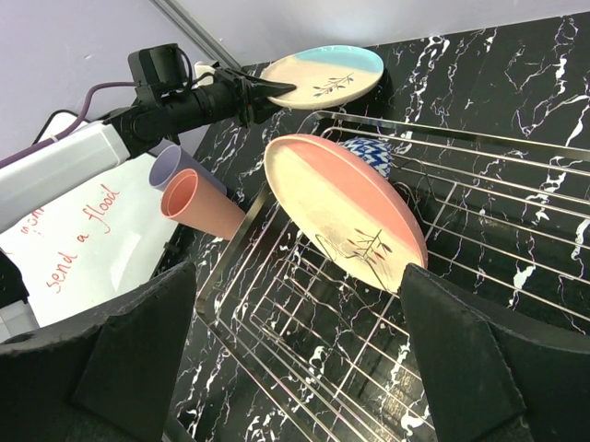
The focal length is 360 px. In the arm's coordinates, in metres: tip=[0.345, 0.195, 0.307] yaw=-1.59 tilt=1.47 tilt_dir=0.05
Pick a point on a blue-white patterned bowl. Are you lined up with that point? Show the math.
Blue-white patterned bowl: at (373, 151)
Going straight down, the gripper lands at: (465, 377)
Error right in the picture ≈ -0.019 m
Error up in the picture ≈ 0.226 m
Picture right, in the arm's axes = (cos(yaw), sin(yaw)) = (cos(-1.59), sin(-1.59)) = (-0.019, -1.000)
Picture up, in the arm's axes = (-sin(yaw), cos(yaw)) = (1.000, -0.019)
Move = error right · picture right + error up · picture up = -0.019 · (-0.019, -1.000) + 0.226 · (1.000, -0.019) = (0.226, 0.015) m
Goal = tip + move = (0.345, 0.195) + (0.226, 0.015) = (0.571, 0.210) m
Length of the move = √(0.226² + 0.015²) = 0.226 m
Lined up (within 0.02 m)? 0.226 ≥ 0.02, so no
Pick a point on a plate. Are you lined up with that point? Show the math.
Plate: at (338, 200)
Going straight down, the gripper lands at: (465, 377)
Error right in the picture ≈ -0.052 m
Error up in the picture ≈ 0.152 m
Picture right, in the arm's axes = (cos(yaw), sin(yaw)) = (cos(-1.59), sin(-1.59)) = (-0.019, -1.000)
Picture up, in the arm's axes = (-sin(yaw), cos(yaw)) = (1.000, -0.019)
Move = error right · picture right + error up · picture up = -0.052 · (-0.019, -1.000) + 0.152 · (1.000, -0.019) = (0.153, 0.049) m
Goal = tip + move = (0.345, 0.195) + (0.153, 0.049) = (0.498, 0.244) m
Length of the move = √(0.153² + 0.049²) = 0.161 m
Lined up (within 0.02 m)? 0.161 ≥ 0.02, so no
